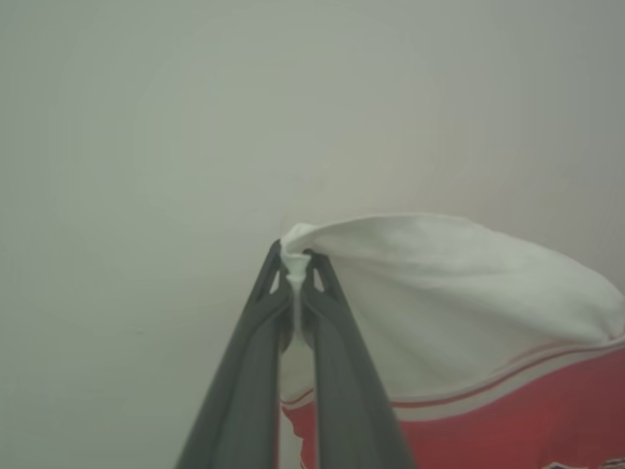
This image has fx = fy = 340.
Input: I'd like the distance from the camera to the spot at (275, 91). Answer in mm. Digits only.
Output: 221
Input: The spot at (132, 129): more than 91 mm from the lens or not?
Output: yes
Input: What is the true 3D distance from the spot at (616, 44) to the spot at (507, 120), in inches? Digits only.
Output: 6.4
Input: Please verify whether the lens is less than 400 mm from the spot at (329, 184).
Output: yes
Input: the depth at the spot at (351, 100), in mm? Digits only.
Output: 227
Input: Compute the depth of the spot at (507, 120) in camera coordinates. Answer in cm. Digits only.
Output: 24.0
